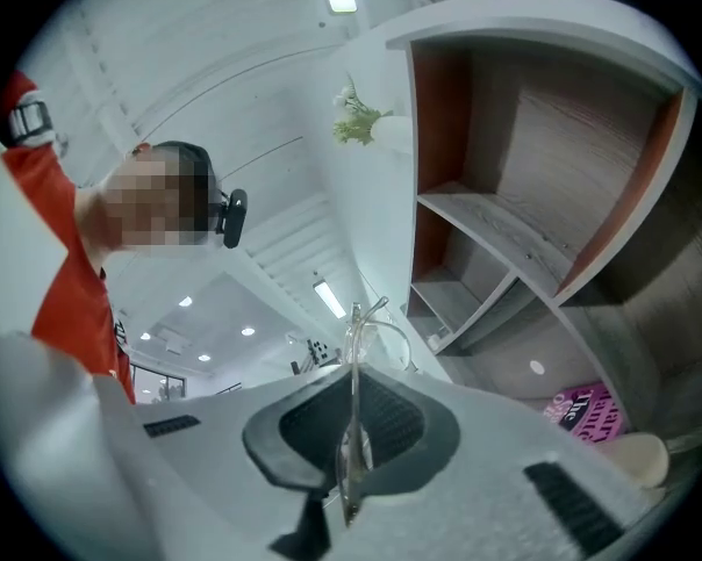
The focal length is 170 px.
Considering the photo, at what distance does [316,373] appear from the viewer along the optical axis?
97 mm

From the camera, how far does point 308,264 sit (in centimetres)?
251.8

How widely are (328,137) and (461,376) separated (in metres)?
1.391

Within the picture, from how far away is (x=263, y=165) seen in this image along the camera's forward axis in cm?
137.3

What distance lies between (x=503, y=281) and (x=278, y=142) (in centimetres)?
187.4

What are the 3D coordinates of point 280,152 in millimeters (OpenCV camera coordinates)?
(-661, -1186, 1358)

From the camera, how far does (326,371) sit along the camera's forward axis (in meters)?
0.101

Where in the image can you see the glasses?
(357, 335)

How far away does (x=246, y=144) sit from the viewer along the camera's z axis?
117.3 cm

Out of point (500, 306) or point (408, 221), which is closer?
point (500, 306)

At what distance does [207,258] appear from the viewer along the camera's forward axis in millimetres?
1504

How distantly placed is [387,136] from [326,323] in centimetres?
381.5

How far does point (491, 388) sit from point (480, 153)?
0.807 meters

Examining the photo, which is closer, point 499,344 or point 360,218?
point 499,344

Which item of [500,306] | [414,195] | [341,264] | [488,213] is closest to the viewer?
[488,213]

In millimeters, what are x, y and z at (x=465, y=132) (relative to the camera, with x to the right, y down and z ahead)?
(207, -269, 225)

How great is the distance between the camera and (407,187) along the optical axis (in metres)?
0.511

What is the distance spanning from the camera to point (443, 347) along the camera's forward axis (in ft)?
1.822
